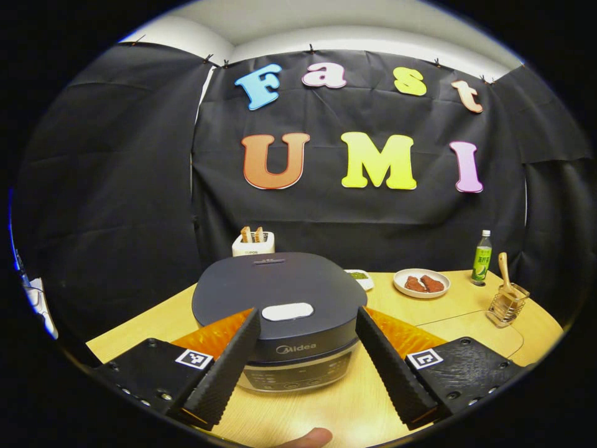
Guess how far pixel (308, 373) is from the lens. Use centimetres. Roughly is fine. roughly 14 centimetres
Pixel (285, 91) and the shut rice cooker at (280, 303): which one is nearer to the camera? the shut rice cooker at (280, 303)
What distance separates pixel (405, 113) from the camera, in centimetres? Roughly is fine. roughly 73 centimetres
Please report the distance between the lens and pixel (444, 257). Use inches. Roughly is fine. roughly 30 inches
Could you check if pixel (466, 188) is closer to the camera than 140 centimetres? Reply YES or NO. YES
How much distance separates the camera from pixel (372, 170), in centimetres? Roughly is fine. roughly 83 centimetres
